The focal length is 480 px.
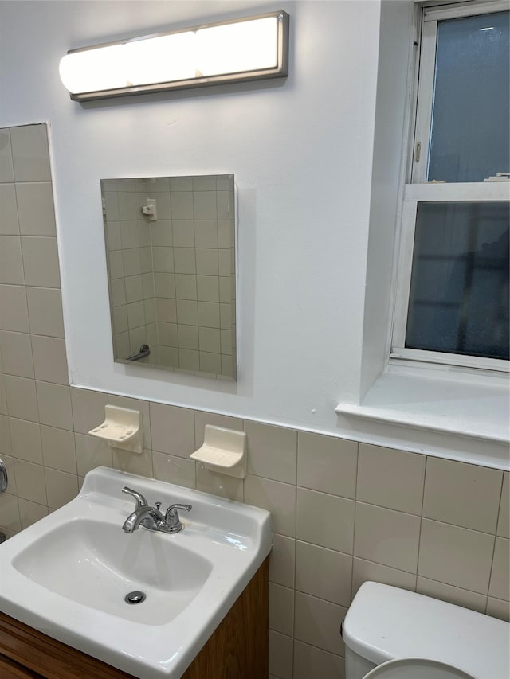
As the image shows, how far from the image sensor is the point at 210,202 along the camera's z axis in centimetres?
118

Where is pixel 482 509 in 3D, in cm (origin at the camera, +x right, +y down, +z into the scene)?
(50, 37, 105)

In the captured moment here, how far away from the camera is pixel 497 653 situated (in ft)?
3.18

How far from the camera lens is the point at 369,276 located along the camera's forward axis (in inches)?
43.1

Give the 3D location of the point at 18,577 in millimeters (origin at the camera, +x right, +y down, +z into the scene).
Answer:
(-563, 568, 1146)

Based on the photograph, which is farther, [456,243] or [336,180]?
[456,243]

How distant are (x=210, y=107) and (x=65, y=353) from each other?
2.80 ft

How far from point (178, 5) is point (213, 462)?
3.65 ft

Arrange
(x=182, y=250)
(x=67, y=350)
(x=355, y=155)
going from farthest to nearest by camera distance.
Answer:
(x=67, y=350)
(x=182, y=250)
(x=355, y=155)

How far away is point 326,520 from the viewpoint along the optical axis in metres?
1.22

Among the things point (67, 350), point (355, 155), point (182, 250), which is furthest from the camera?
point (67, 350)

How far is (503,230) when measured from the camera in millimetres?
1227

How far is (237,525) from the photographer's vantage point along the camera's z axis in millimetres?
1288

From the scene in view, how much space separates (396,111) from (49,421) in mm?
1392

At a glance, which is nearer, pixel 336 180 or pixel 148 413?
pixel 336 180

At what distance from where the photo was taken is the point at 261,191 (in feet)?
3.70

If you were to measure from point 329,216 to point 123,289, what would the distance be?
24.7 inches

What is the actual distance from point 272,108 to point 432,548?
1073 mm

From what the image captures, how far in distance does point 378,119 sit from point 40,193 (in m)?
0.98

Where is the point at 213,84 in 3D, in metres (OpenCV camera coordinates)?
(-0.10, -0.59, 1.12)

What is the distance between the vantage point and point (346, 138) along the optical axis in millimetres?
1025

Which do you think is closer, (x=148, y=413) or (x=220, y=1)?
(x=220, y=1)

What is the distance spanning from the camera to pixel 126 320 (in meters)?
1.39
